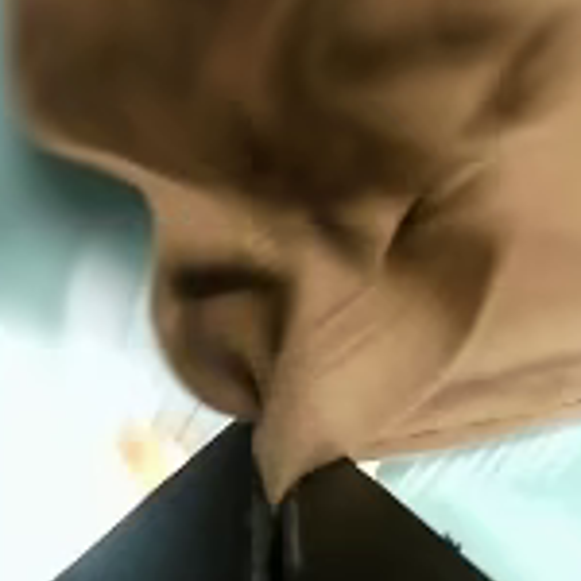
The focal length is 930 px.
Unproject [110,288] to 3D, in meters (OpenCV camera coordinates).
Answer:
(-0.042, 0.000, 0.218)

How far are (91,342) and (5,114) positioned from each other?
2.28 inches

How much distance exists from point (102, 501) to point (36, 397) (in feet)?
0.121

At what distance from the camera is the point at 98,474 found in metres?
0.233

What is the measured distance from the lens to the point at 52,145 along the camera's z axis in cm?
19.8

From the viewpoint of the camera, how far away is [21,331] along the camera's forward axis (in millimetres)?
209

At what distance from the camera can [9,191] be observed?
0.197 m

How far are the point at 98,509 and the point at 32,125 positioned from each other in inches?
3.91

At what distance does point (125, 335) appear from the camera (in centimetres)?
22.5

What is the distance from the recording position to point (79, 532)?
0.770 ft

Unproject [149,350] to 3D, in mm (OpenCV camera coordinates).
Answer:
(-35, 15, 230)

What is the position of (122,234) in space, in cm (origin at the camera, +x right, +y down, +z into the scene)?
(-3.9, -1.3, 21.5)

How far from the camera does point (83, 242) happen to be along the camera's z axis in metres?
0.211

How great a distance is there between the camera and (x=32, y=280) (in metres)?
0.206

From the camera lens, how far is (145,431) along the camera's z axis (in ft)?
0.778

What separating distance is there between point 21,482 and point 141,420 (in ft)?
0.108
